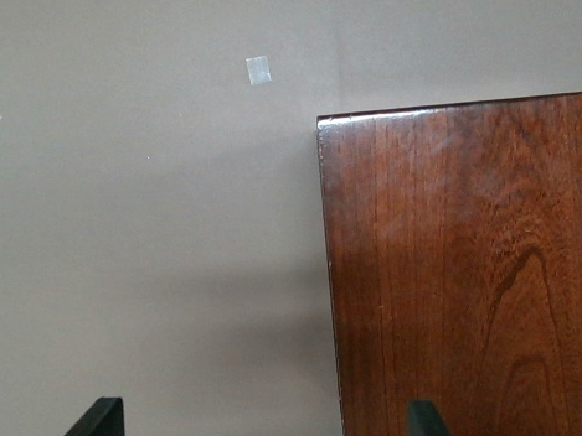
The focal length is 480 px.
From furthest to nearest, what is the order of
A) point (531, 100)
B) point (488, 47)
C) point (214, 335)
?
point (214, 335)
point (488, 47)
point (531, 100)

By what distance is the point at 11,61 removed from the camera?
57.1cm

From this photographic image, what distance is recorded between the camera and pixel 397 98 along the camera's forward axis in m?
0.558

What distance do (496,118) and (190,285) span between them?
1.313 feet

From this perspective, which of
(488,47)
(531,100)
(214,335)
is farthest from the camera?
(214,335)

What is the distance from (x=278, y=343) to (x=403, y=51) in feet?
1.250

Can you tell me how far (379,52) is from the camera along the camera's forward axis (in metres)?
0.552

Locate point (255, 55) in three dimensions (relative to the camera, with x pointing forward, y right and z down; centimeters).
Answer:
(55.8, -4.1, -18.8)

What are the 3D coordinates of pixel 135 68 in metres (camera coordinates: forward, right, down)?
(0.566, -0.181, -0.174)

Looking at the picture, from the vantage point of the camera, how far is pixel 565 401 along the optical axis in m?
0.380

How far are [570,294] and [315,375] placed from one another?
13.05 inches

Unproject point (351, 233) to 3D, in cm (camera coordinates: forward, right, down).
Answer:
(36.7, 4.6, 1.2)

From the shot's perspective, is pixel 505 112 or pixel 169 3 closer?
pixel 505 112

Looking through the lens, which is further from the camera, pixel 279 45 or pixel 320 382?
pixel 320 382

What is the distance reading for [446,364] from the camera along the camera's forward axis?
0.379 m

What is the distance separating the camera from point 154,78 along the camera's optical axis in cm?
56.6

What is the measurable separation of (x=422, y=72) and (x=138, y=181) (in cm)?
35.8

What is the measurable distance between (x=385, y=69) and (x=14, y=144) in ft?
1.479

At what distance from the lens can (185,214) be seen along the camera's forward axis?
0.585 metres

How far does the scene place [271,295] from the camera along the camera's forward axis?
593mm

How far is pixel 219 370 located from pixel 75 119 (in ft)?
1.166

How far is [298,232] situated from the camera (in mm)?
582

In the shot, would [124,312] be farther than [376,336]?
Yes
